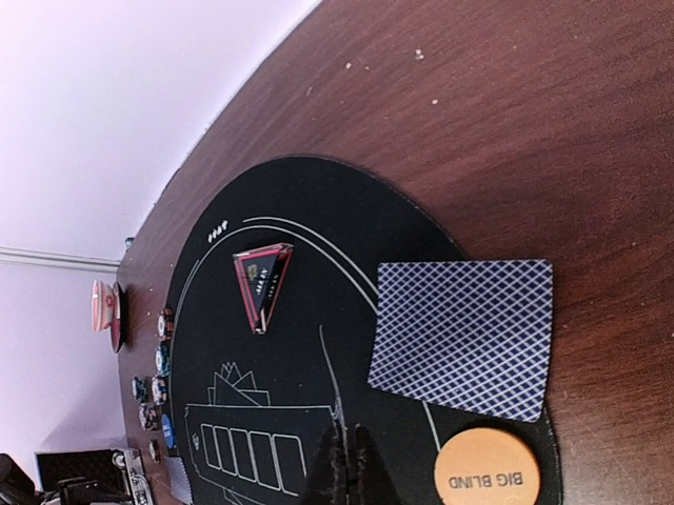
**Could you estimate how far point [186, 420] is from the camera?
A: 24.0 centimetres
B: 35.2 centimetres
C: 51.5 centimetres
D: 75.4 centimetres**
B

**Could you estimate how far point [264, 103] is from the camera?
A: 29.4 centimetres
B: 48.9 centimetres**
A

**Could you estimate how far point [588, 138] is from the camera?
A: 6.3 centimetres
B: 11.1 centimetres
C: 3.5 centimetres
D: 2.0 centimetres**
B

